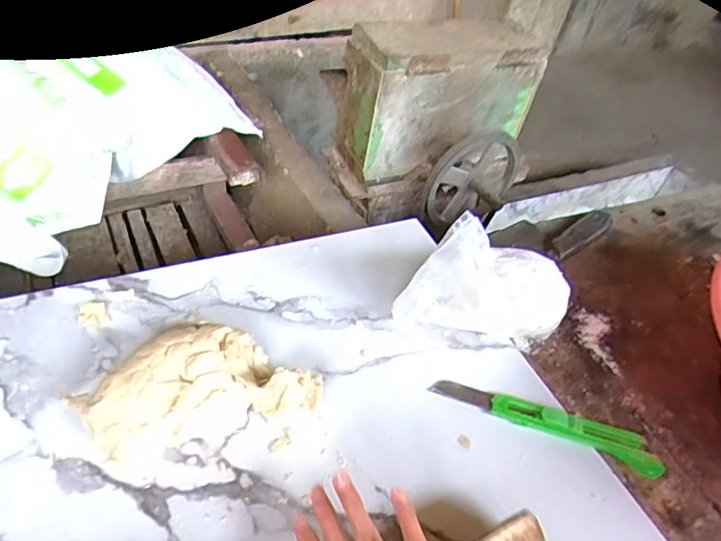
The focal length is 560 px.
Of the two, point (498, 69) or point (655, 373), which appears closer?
point (655, 373)

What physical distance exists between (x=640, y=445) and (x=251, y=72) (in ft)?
4.519

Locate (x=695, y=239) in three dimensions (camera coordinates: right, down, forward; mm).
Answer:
(430, -40, 738)

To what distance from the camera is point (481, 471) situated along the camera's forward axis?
1.509 feet

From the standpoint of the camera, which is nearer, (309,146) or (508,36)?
(508,36)

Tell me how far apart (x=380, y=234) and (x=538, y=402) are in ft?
0.825

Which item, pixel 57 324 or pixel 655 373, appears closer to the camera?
pixel 57 324

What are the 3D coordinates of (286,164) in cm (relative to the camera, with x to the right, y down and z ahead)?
(-14.8, -21.3, 111.4)

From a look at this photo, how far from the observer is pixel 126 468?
1.372ft

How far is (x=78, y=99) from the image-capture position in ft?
2.770

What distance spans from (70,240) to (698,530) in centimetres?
110.1

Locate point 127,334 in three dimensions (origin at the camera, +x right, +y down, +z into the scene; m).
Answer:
(-0.214, 0.058, 0.508)

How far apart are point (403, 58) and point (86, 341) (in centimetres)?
63.2

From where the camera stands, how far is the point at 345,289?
0.590 metres

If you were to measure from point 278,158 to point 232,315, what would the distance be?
2.148ft

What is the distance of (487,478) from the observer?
456mm

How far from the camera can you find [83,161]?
867mm

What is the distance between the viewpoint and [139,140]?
3.114ft

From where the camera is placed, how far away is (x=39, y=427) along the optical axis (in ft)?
1.423

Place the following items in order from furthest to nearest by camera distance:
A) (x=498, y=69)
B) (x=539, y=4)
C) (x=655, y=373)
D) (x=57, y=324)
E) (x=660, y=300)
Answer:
(x=539, y=4) > (x=498, y=69) > (x=660, y=300) > (x=655, y=373) > (x=57, y=324)

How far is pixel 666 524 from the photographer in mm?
461

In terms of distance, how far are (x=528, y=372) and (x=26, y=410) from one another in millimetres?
438

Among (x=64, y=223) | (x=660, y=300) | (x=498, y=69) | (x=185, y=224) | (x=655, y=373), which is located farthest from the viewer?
(x=185, y=224)
